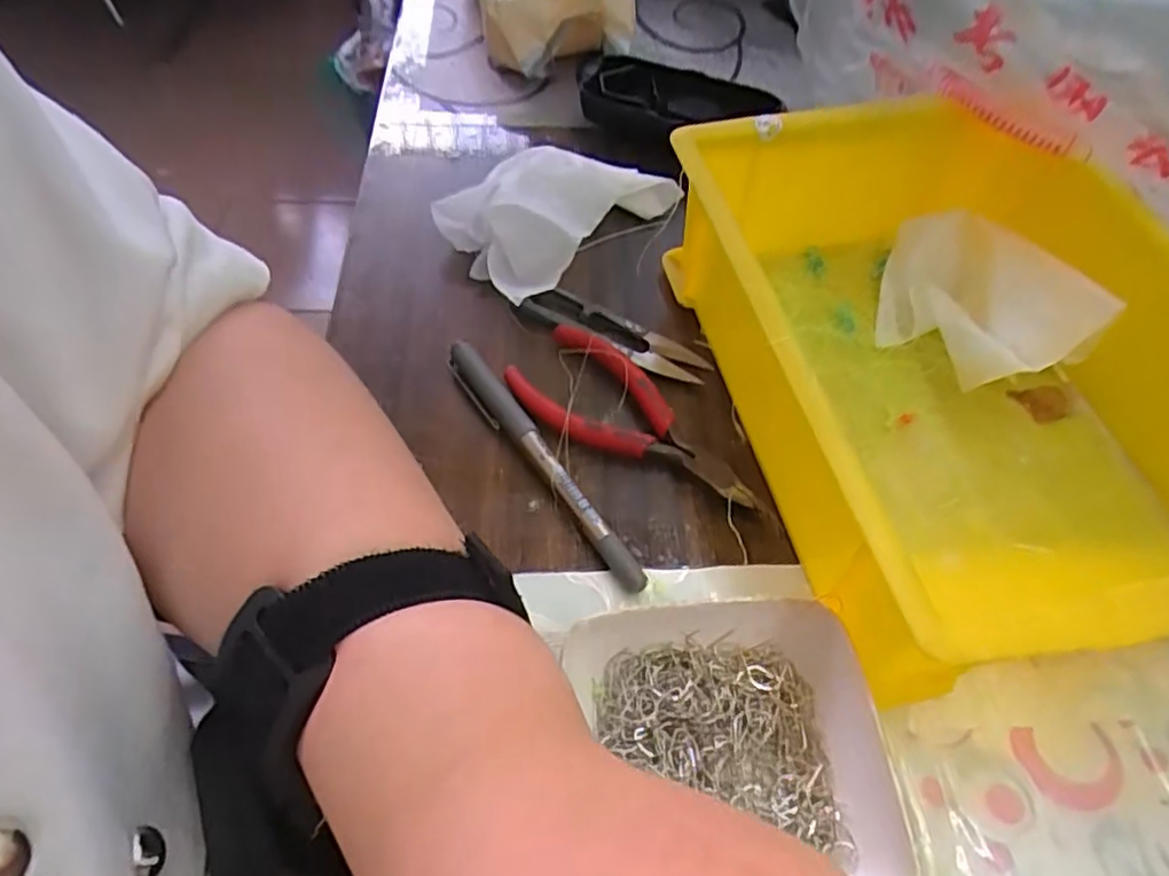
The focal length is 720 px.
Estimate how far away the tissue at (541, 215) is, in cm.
36.9
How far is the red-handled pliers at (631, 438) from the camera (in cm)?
30.8
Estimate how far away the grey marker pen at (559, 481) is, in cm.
29.8
